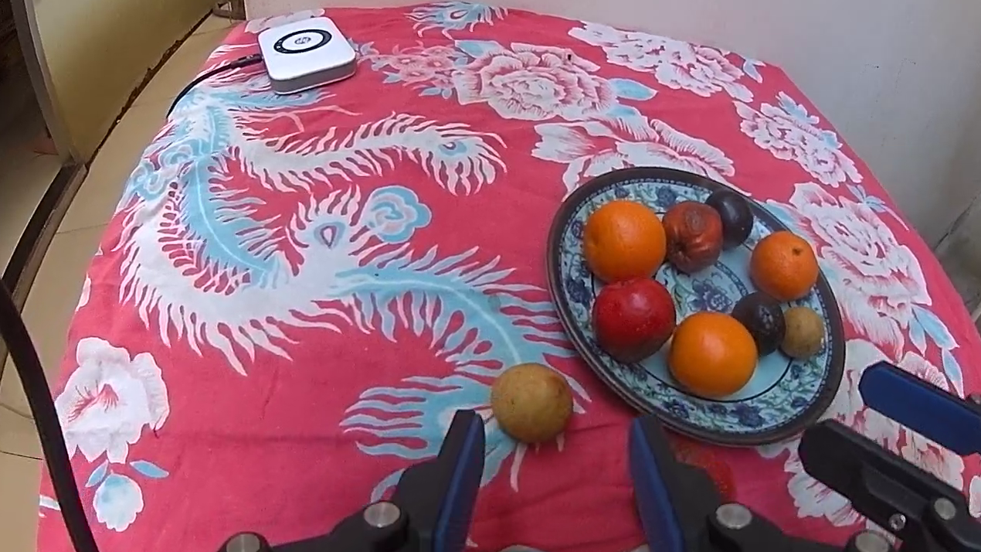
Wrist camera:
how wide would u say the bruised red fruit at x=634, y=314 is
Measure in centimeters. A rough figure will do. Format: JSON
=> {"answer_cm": 3}
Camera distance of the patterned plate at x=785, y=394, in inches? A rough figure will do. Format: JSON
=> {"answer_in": 7}
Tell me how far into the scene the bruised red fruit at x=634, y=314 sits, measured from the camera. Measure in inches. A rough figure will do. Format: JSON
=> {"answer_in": 6}
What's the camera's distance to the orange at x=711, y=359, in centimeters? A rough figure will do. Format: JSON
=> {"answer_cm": 16}
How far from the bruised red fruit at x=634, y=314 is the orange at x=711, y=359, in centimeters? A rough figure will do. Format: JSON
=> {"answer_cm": 3}
